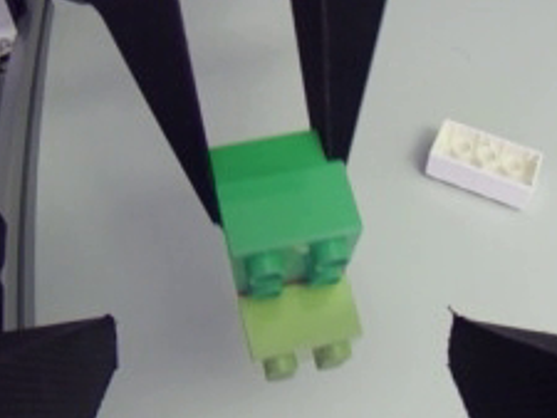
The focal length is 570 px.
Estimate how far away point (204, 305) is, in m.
0.284
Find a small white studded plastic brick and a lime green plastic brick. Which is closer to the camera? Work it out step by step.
Small white studded plastic brick: at (479, 164), depth ≈ 31.1 cm
Lime green plastic brick: at (303, 322), depth ≈ 15.0 cm
Depths: 15.0 < 31.1
Closer: lime green plastic brick
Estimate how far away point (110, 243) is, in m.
0.310
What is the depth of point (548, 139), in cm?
34.9
